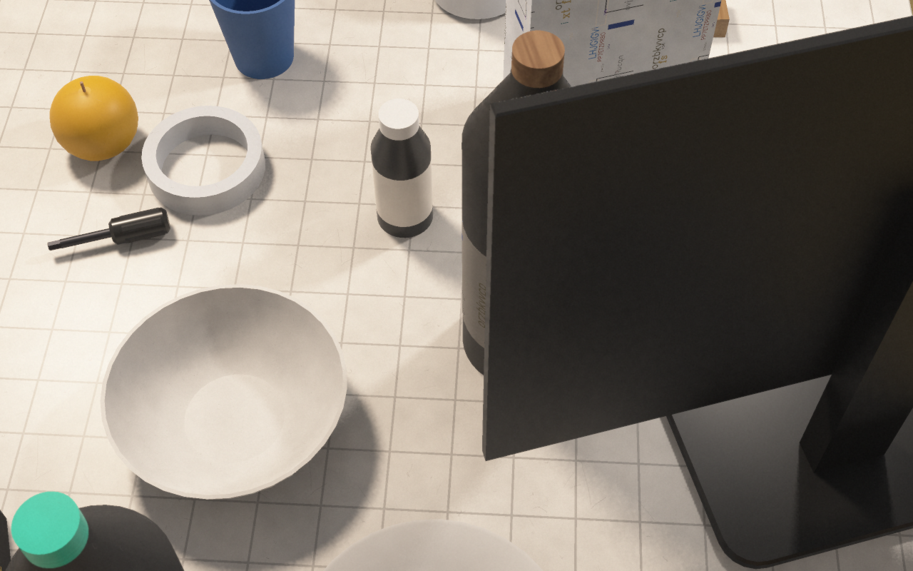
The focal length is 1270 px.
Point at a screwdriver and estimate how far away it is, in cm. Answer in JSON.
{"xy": [123, 229], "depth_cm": 101.3}
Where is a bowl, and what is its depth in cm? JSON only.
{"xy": [223, 391], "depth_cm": 94.9}
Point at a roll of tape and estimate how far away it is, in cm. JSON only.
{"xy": [192, 128], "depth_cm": 108.5}
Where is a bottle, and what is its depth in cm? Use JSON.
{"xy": [401, 170], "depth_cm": 96.2}
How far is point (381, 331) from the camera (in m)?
0.983
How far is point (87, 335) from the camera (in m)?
0.983
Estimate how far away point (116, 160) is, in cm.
108.1
